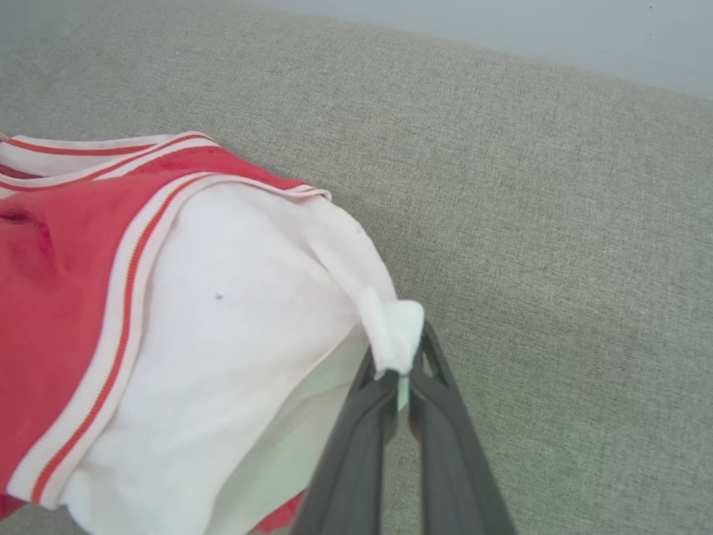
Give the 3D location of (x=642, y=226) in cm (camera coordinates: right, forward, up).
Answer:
(15.7, 18.7, 2.3)

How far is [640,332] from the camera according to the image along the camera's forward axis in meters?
0.169

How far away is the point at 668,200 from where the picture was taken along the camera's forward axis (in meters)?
0.191

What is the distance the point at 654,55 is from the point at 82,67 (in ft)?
1.602

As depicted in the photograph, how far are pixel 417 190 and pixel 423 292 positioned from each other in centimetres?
6.1

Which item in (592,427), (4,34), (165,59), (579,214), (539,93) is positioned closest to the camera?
(592,427)

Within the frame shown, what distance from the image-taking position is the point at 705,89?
12.77 inches

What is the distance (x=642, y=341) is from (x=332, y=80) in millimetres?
239

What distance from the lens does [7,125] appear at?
27.4 centimetres

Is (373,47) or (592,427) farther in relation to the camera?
(373,47)

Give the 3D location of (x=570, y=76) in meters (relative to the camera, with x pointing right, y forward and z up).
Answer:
(0.142, 0.230, 0.127)

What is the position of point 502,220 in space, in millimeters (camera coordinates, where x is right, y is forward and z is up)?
(80, 197, 26)

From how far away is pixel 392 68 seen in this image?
0.247m

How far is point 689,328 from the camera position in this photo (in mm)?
167

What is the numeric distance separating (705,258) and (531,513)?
0.527 feet

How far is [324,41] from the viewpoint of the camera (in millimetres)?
265

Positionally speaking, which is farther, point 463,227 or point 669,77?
point 669,77

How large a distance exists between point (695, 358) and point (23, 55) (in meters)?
0.500

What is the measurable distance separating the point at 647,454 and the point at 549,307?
3.09 inches

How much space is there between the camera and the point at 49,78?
285 millimetres

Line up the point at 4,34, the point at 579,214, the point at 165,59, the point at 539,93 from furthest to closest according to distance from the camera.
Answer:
the point at 4,34, the point at 165,59, the point at 539,93, the point at 579,214

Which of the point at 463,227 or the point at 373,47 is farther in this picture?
the point at 373,47

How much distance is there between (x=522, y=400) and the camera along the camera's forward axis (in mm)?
167
